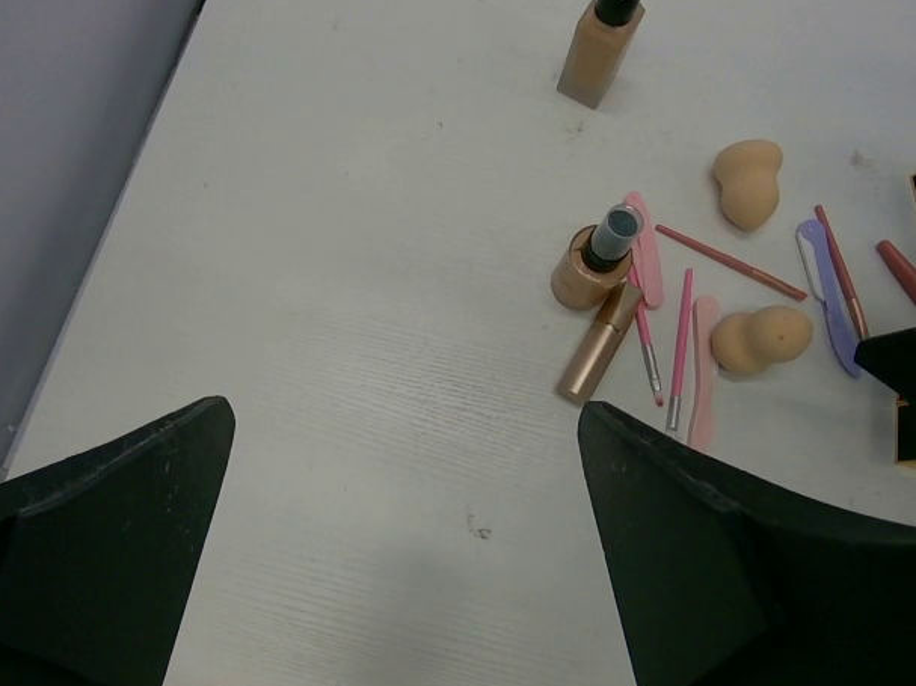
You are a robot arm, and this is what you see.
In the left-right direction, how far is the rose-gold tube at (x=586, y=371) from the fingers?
Right by 9.8 cm.

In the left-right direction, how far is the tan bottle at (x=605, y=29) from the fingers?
Right by 10.9 cm.

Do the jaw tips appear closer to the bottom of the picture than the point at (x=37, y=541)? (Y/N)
N.

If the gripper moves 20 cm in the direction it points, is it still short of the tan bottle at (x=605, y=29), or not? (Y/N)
Y.

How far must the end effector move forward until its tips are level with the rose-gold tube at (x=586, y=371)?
12.5 cm.

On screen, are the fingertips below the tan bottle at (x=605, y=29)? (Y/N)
Y.

